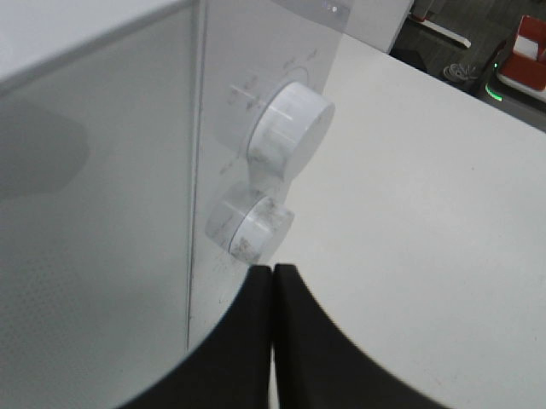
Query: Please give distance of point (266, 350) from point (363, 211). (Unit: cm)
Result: About 34.1 cm.
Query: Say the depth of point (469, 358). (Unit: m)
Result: About 0.326 m.
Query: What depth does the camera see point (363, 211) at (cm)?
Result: About 40.9 cm.
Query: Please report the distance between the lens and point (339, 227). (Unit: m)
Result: About 0.392 m.
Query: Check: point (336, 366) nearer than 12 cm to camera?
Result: Yes.
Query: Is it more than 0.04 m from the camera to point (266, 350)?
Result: Yes.
